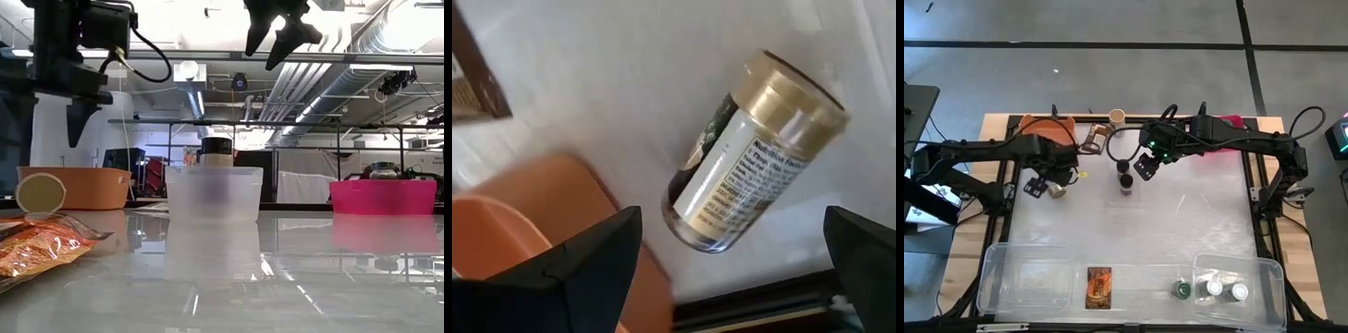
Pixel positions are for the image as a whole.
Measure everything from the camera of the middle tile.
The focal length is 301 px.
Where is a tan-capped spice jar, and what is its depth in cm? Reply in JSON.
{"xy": [754, 147], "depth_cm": 14.2}
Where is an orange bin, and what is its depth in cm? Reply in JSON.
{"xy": [504, 230], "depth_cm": 26.8}
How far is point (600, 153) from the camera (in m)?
0.227
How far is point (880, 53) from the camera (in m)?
0.169
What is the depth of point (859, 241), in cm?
8.5
